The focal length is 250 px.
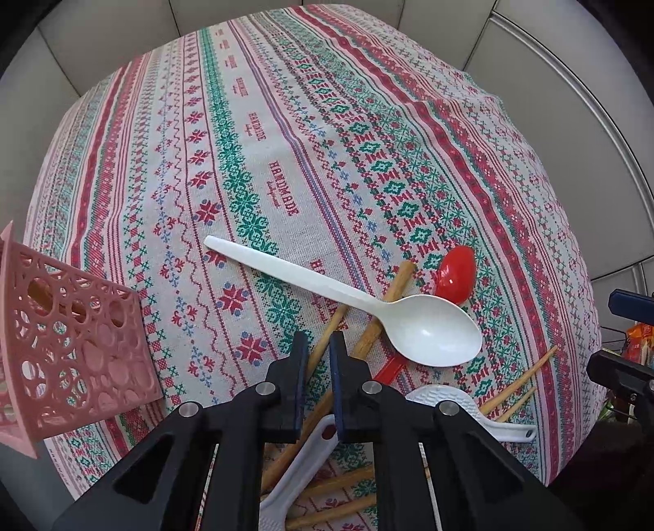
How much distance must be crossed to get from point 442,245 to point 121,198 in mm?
243

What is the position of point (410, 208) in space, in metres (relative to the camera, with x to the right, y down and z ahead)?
(0.058, -0.043, 0.149)

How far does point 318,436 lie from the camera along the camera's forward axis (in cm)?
10.8

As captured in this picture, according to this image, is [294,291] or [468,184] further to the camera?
[468,184]

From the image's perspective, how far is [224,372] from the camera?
4.82 inches

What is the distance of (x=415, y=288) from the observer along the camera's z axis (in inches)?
5.44

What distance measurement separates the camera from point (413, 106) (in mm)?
169

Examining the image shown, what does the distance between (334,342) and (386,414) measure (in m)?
0.049

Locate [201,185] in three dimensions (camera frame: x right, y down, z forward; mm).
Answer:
(-79, -60, 146)

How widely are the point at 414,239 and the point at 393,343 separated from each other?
66 mm

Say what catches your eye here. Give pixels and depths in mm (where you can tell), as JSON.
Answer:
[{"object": "wooden chopstick", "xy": [323, 347]}, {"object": "pink basket", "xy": [77, 347]}, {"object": "white spoon", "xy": [408, 323], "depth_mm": 120}, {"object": "red spoon", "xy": [454, 273], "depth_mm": 132}]

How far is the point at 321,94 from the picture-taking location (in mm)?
180

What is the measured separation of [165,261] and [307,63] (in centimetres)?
23.6

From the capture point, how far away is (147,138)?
0.541 ft

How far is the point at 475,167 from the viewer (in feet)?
0.536

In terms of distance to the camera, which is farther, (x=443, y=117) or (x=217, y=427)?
(x=443, y=117)

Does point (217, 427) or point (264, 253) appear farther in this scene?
point (264, 253)

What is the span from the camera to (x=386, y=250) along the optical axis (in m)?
0.142
